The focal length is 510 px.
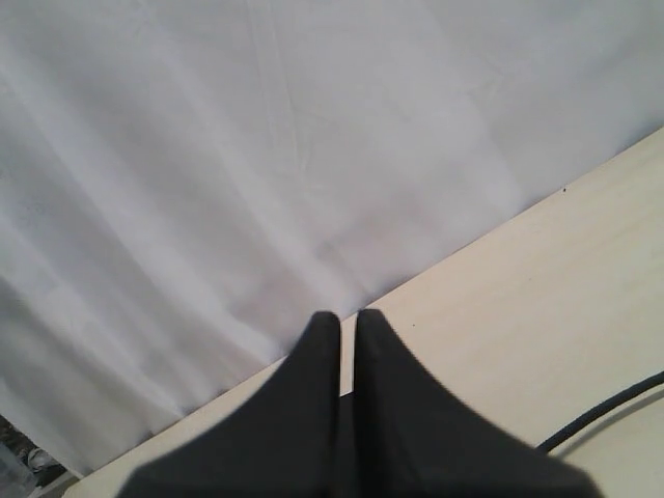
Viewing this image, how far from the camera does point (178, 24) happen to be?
65.8 cm

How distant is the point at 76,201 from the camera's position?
0.749 m

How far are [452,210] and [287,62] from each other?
0.297 m

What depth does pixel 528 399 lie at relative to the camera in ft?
1.374

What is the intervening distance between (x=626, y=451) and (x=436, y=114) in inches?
17.74

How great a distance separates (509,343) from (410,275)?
26.7cm

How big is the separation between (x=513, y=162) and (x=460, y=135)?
0.263 feet

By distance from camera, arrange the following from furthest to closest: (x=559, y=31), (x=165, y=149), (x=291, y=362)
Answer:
(x=165, y=149)
(x=559, y=31)
(x=291, y=362)

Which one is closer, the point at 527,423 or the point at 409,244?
the point at 527,423

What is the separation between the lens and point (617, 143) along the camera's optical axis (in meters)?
0.667

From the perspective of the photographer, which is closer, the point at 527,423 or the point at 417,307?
the point at 527,423

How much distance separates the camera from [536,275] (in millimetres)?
557

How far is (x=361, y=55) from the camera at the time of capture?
2.143ft

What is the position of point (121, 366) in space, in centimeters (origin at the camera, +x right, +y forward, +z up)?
(-34.1, 84.0, -22.5)

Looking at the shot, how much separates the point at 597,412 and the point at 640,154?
1.307ft

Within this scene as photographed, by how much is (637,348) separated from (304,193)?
44.9 centimetres

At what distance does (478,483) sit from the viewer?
5.2 centimetres

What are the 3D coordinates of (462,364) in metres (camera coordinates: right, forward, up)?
(0.130, 0.509, -0.135)

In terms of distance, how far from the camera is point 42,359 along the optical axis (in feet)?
2.765

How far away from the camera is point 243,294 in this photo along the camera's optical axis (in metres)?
0.783

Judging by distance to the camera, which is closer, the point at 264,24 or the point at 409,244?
the point at 264,24

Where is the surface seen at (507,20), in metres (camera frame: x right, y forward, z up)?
(0.215, 0.627, 0.253)

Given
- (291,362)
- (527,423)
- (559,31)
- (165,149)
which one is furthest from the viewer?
(165,149)
